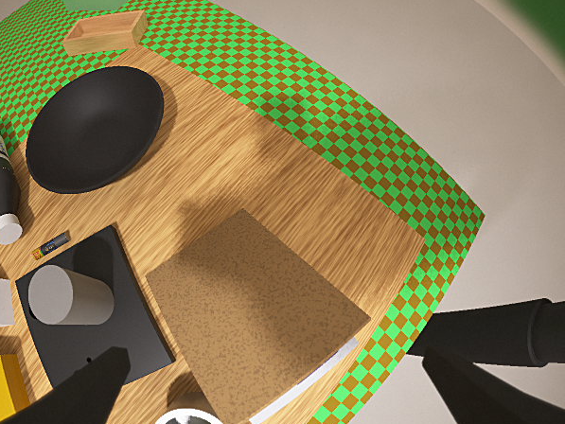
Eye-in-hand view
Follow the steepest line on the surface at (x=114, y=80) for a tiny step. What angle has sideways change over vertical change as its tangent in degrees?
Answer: 31 deg
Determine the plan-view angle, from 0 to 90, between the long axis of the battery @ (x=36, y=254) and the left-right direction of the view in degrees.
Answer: 30 deg
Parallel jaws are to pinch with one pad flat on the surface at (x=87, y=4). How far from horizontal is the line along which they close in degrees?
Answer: 0 deg
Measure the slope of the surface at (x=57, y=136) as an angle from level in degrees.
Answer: 46 deg
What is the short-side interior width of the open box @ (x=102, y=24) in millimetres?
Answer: 47 millimetres
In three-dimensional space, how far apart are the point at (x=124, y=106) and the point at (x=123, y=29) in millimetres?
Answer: 171 millimetres
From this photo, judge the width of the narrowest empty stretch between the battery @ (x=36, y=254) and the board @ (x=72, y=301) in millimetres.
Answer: 11 millimetres
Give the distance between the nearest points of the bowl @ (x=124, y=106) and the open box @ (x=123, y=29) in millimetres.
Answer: 89 millimetres
